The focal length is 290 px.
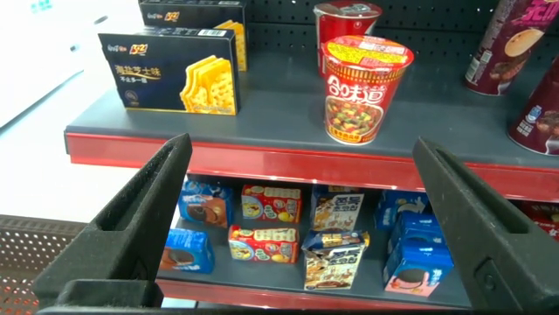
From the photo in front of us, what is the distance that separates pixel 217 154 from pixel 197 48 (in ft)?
0.41

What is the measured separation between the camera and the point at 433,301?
0.58 m

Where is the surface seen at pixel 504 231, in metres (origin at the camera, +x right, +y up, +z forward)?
(0.065, -0.020, 0.083)

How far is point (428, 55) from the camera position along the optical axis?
0.54 meters

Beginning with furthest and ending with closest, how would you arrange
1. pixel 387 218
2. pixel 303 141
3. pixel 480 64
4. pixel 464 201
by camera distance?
pixel 387 218
pixel 480 64
pixel 303 141
pixel 464 201

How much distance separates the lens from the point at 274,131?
35.2 centimetres

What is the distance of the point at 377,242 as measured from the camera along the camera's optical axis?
676mm

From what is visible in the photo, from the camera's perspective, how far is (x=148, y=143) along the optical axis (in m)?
0.34

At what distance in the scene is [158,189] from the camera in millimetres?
97

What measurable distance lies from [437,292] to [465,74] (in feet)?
1.42

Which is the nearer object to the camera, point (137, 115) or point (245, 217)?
point (137, 115)

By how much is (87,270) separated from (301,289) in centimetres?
57.9

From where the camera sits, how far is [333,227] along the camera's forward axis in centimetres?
66.0

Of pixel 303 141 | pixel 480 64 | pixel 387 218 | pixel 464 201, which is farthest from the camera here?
pixel 387 218

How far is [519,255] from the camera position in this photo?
2.97 inches

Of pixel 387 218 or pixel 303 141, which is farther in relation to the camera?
pixel 387 218

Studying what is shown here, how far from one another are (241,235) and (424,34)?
0.53m

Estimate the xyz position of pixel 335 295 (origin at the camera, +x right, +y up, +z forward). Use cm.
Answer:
(11.5, -27.1, 58.5)

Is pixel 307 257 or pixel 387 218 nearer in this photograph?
pixel 307 257

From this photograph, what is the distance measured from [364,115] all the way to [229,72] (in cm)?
16.8

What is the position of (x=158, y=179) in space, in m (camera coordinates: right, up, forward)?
(-0.042, -0.006, 0.100)

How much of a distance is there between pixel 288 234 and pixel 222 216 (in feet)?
0.57

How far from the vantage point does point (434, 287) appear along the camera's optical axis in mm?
562
